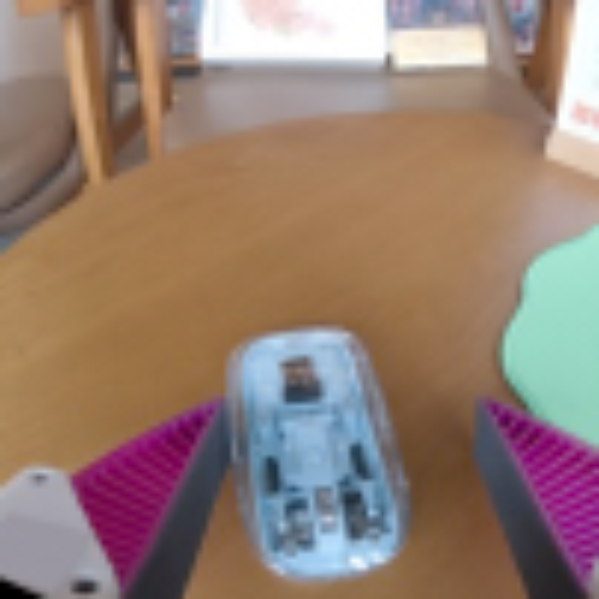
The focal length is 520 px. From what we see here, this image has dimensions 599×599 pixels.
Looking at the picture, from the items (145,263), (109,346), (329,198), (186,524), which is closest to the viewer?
(186,524)

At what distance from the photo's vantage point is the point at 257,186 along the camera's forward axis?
34.5 centimetres

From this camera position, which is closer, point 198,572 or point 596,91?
point 198,572

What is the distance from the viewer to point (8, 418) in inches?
8.62

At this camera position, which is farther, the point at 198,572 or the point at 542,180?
the point at 542,180

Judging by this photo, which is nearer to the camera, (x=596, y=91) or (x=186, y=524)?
(x=186, y=524)

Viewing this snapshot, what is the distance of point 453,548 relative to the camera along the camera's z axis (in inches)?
6.78

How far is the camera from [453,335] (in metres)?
0.245

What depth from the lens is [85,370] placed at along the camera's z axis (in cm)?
24.1

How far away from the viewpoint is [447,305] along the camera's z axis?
0.258m

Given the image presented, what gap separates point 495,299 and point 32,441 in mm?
240

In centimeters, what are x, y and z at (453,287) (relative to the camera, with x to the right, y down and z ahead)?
(8.1, -0.5, 26.8)

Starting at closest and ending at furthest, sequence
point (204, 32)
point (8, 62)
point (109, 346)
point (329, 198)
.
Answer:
point (109, 346) < point (329, 198) < point (204, 32) < point (8, 62)

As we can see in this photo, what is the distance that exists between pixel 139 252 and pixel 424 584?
9.26 inches

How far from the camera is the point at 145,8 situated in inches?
24.21

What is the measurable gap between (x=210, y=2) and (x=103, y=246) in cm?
60.7

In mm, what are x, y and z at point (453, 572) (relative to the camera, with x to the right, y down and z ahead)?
(52, 103, 165)

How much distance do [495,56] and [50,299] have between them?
0.756m

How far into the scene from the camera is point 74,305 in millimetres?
273

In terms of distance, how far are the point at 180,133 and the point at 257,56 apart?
0.226 m

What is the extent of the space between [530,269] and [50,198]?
2.161 ft

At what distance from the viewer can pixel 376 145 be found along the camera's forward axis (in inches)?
14.88

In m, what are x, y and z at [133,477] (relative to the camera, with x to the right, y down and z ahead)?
(-0.041, 0.044, 0.117)
